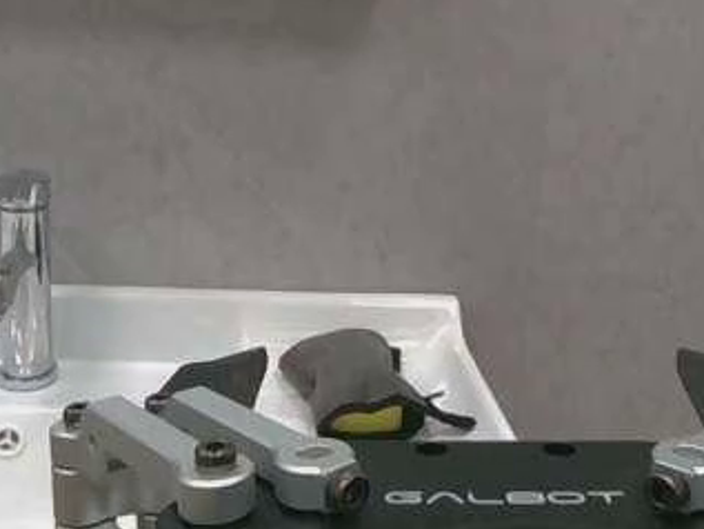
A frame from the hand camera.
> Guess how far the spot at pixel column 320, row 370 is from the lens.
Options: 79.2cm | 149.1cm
79.2cm
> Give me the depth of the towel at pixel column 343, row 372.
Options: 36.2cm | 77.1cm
77.1cm
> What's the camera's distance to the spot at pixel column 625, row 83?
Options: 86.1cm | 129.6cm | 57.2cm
86.1cm
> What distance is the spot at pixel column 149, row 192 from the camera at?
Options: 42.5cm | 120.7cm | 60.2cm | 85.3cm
85.3cm
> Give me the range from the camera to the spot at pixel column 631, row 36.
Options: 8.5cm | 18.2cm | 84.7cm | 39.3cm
84.7cm
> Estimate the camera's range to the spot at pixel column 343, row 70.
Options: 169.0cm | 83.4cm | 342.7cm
83.4cm
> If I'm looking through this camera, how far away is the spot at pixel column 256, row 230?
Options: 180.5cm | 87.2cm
87.2cm
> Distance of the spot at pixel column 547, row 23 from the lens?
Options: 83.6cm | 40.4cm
83.6cm
